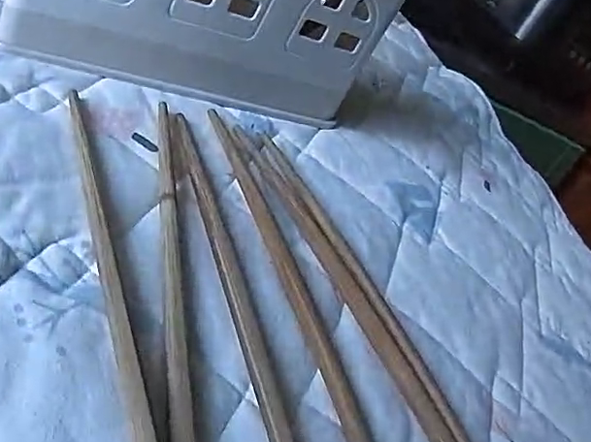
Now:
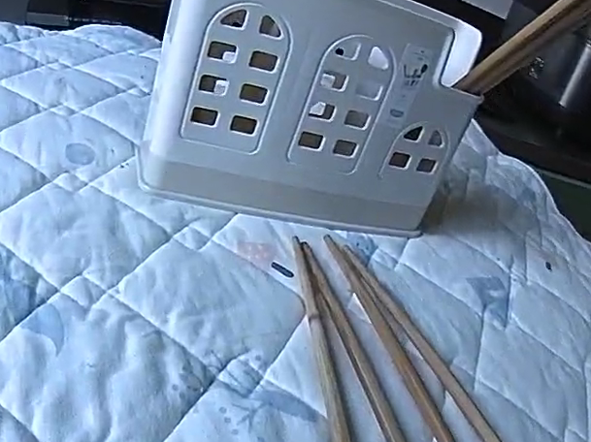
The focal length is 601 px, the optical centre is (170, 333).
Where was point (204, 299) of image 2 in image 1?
[28, 166]
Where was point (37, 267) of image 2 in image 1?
out of view
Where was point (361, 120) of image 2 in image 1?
out of view
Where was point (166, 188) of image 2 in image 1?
[20, 44]
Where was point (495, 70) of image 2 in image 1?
out of view
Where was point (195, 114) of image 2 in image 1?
out of view
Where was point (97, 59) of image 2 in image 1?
out of view
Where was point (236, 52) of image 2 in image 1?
out of view
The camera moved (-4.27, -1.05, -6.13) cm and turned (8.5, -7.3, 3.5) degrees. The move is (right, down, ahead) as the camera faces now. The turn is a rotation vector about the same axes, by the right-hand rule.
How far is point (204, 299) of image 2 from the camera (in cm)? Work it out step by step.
Match in image 1: (28, 166)
Lens distortion: too large to triangulate
Depth ~ 28.1 cm
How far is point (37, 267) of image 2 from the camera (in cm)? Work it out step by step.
Match in image 1: out of view, so can't triangulate
Depth ~ 27.7 cm
